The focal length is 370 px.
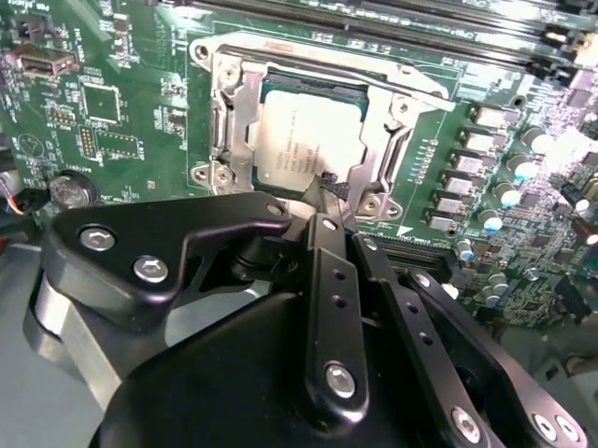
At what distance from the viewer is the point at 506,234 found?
18.0 cm

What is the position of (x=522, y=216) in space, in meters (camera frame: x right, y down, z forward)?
(0.106, -0.003, 0.173)

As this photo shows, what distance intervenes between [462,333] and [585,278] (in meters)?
0.137

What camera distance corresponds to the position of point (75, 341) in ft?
0.231

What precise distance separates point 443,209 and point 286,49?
0.316ft

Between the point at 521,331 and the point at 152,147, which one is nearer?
the point at 152,147

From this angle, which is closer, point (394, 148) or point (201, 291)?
point (201, 291)

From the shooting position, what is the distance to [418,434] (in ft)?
0.220

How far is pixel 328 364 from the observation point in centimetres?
6.5

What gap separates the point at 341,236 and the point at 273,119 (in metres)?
0.061

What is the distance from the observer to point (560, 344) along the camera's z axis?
200 millimetres

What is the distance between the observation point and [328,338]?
0.231 feet

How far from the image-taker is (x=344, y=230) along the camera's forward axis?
0.131m

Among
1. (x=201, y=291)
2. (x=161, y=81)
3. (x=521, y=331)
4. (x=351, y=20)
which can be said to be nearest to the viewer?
(x=201, y=291)

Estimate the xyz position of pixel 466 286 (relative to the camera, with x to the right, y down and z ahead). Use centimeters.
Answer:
(9.2, 3.5, 20.0)

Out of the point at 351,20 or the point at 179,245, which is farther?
the point at 351,20

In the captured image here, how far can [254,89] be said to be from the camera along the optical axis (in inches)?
5.68

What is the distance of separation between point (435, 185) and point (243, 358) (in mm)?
131

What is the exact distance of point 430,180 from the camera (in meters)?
0.167

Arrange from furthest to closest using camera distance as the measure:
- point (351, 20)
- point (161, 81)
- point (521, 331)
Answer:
1. point (521, 331)
2. point (161, 81)
3. point (351, 20)

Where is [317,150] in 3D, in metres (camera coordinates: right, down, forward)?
(0.008, -0.030, 0.156)

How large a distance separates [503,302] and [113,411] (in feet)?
0.692

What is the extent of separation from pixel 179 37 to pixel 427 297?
131 millimetres
